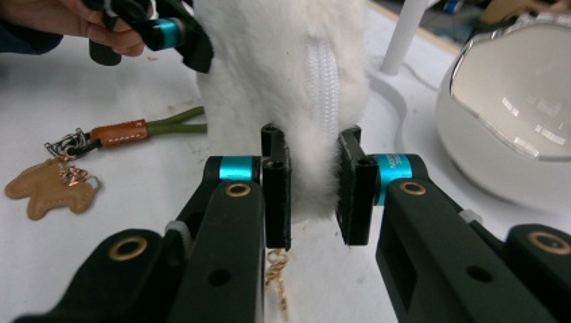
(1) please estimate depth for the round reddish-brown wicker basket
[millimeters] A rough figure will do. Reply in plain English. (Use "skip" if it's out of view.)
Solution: skip
(2) Compare the depth of the surface at x=333, y=42 and the surface at x=139, y=141. Which is farther? Reply in plain English.
Solution: I think the surface at x=139, y=141.
(3) Roughly how much farther back than the small bear-shaped charm located at x=51, y=186 is the surface at x=517, y=65? [millimeters] A rough figure will do. Reply in plain English. (Use "skip" if it's out of view.)
Solution: Approximately 34 millimetres.
(4) Quick check: how far is the surface at x=206, y=53 from the surface at x=111, y=144? [millimeters] A rough figure will do. Reply in plain English.
Solution: Straight line: 115 millimetres.
